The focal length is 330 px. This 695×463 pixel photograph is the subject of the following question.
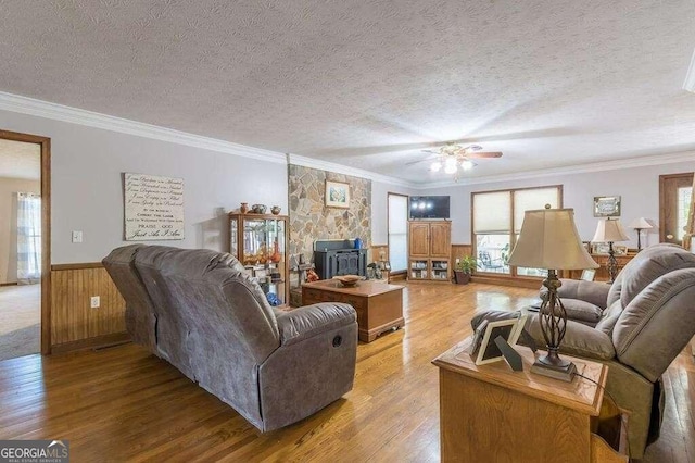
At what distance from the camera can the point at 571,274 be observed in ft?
19.1

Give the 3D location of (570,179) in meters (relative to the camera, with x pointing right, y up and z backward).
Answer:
(4.37, 1.01, -6.36)

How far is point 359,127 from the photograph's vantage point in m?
3.90

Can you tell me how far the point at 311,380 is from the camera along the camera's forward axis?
201 cm

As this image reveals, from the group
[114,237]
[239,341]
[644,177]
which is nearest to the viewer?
[239,341]

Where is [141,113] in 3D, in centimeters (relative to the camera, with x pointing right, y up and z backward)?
(-217, 124, -343)

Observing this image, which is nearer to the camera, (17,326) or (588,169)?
(17,326)

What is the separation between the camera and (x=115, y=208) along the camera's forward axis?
3.65 meters

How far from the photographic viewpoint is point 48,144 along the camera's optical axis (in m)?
3.22

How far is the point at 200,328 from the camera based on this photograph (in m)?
2.15

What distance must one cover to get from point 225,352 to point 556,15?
9.25 ft

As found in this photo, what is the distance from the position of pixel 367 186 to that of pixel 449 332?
3.77 meters

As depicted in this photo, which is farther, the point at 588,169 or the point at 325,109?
the point at 588,169

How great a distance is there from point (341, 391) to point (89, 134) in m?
3.67

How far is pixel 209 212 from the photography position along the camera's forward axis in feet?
14.5

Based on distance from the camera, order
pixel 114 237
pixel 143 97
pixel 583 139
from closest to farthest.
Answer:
1. pixel 143 97
2. pixel 114 237
3. pixel 583 139

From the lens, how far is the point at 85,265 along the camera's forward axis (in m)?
3.45

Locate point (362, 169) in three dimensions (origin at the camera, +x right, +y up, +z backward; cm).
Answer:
(29, 124, -647)

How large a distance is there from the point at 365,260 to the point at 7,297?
6442 mm

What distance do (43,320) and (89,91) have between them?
2.24 metres

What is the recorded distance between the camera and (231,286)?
63.5 inches

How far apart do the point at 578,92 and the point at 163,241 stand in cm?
468
